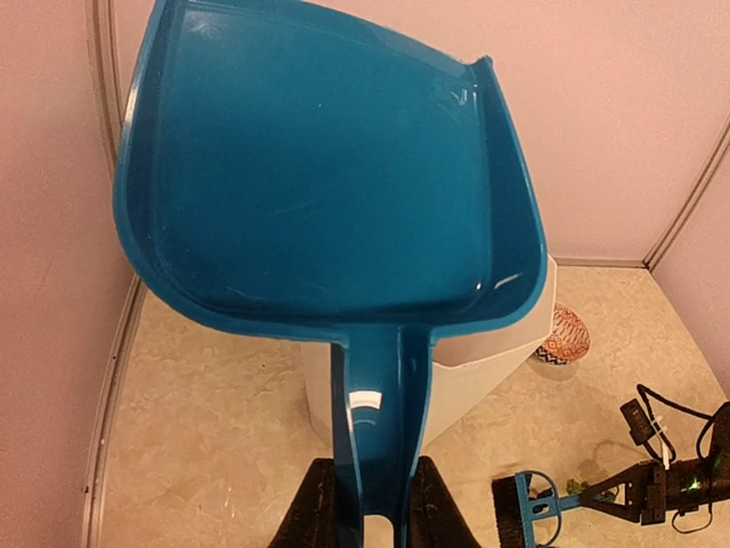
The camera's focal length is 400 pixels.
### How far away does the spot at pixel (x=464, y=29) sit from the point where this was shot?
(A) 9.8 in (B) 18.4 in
(B)

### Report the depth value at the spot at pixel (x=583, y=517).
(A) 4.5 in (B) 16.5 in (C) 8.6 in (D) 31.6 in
(B)

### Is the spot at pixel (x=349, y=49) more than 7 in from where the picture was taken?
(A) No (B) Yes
(A)

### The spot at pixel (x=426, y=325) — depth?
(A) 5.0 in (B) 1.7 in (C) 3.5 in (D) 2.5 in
(C)

